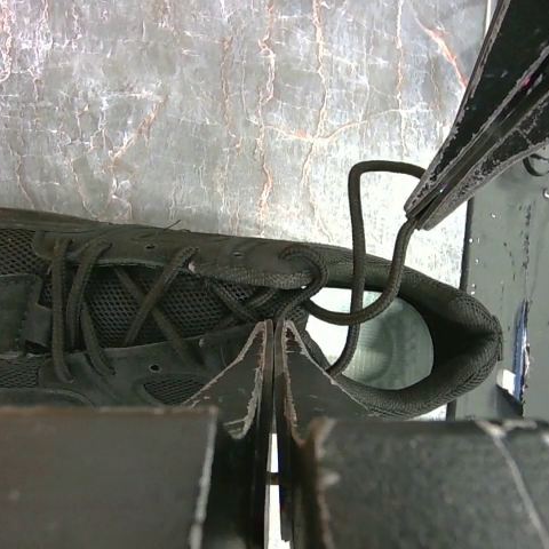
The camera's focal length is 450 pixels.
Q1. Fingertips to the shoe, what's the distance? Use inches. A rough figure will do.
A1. It's 3 in.

